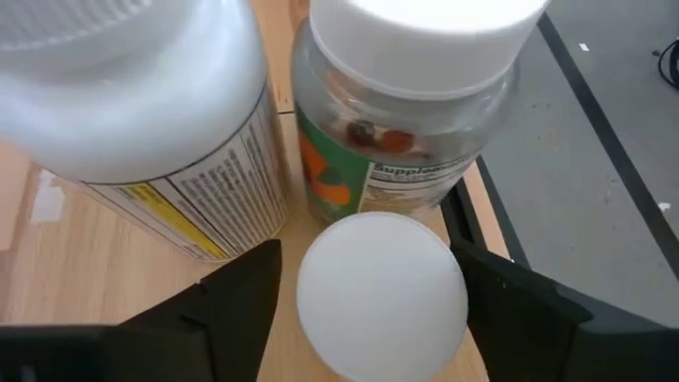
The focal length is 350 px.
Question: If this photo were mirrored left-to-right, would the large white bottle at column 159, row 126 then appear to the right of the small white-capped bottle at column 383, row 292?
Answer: yes

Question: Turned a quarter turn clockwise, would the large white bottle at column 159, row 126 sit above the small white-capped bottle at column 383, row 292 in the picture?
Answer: yes

